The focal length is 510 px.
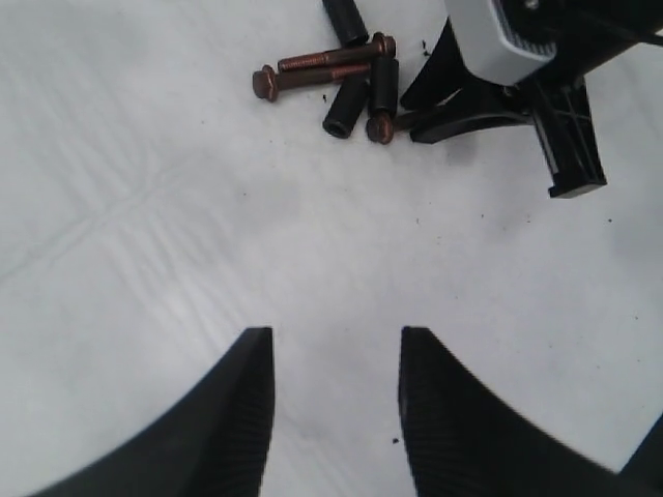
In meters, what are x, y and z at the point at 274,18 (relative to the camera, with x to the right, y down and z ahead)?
(-0.035, -0.125, 0.307)

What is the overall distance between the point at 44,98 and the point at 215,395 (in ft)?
0.76

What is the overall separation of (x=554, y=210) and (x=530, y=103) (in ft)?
0.48

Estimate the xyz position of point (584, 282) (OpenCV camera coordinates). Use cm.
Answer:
(17.1, 3.8, 34.9)

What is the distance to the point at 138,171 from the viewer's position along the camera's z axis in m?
0.27

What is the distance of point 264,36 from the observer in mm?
303

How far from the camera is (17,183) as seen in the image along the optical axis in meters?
0.25

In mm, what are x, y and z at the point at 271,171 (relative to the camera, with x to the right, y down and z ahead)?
(-34, -31, 291)

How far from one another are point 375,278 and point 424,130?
0.09m

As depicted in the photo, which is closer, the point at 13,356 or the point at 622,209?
the point at 13,356

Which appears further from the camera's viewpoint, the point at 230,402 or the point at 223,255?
the point at 223,255

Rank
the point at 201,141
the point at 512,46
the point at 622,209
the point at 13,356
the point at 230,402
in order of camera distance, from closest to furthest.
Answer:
the point at 230,402 → the point at 512,46 → the point at 13,356 → the point at 201,141 → the point at 622,209

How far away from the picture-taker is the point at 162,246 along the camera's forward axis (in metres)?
0.27

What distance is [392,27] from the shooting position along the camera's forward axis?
33.4 centimetres

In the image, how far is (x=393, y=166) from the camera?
1.039ft

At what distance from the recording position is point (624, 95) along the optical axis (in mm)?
392

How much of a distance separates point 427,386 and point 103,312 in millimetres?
204

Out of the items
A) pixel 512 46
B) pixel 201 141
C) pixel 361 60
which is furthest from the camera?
pixel 361 60

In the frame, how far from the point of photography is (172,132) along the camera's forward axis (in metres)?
0.28

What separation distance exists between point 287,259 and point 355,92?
106mm

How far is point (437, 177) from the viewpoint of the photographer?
0.33 meters

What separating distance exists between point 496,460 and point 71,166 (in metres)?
0.25

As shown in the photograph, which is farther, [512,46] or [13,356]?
[13,356]
